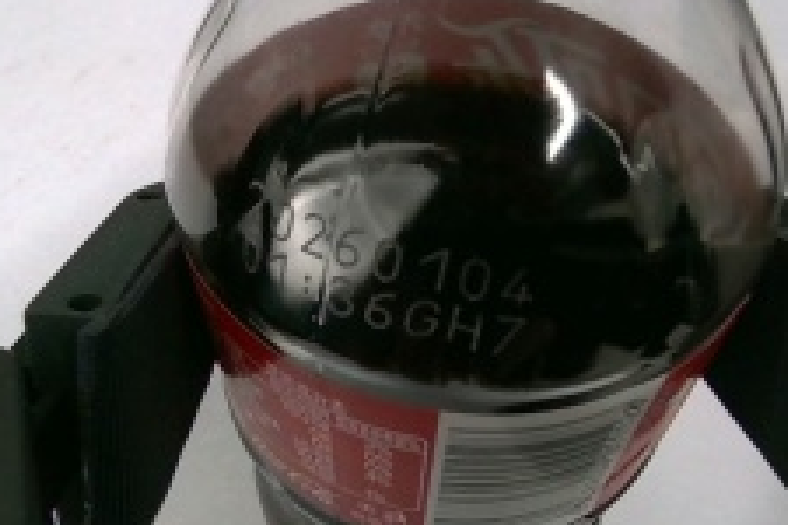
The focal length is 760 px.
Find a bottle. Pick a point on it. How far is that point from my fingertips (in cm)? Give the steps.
Where the fingertips would meet: at (464, 234), depth: about 11.2 cm
Bottle: at (474, 176), depth: about 6.8 cm
Forward = object depth - fingertip depth = 6.8 - 11.2 = -4.4 cm
Right of the fingertips: about -0.3 cm
Down from the fingertips: about -0.6 cm
Distance = sqrt(forward^2 + right^2 + down^2) = sqrt((-4.4)^2 + (-0.3)^2 + (-0.6)^2) = 4.5 cm
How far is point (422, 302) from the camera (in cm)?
6.9
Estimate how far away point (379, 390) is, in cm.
7.0
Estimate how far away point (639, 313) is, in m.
0.071
